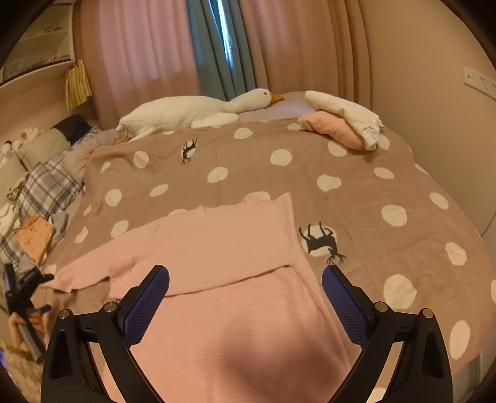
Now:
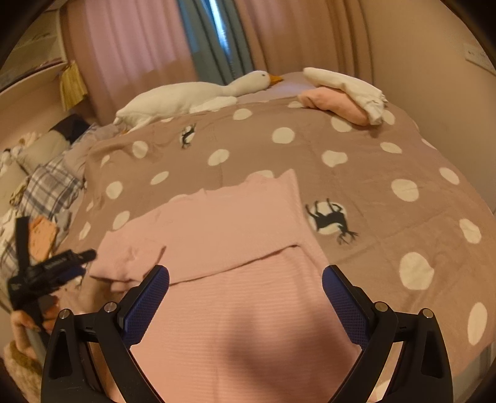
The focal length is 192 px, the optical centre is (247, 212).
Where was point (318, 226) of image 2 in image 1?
[310, 248]
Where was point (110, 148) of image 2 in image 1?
[111, 155]
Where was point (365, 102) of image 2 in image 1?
[362, 129]
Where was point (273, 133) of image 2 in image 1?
[272, 154]
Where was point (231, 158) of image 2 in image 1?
[230, 177]
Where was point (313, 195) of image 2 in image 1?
[306, 219]
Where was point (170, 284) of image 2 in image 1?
[169, 293]
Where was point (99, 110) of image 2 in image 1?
[102, 113]
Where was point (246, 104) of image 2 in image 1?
[247, 124]
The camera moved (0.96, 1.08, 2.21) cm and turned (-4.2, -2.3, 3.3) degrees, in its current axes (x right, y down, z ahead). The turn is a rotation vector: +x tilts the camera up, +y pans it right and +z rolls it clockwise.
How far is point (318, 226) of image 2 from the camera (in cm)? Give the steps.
In image 1: (310, 248)
Lens distortion: small
Without the rotation = (310, 248) rotated by (4.2, 2.3, -3.3) degrees = (320, 230)
Disparity in y = 230 − 226 = 4 px, too small to triangulate
Depth by eye ≈ 29.9 cm
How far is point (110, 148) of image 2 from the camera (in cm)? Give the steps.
In image 1: (111, 155)
Lens distortion: too large to triangulate
Depth by eye ≈ 59.5 cm
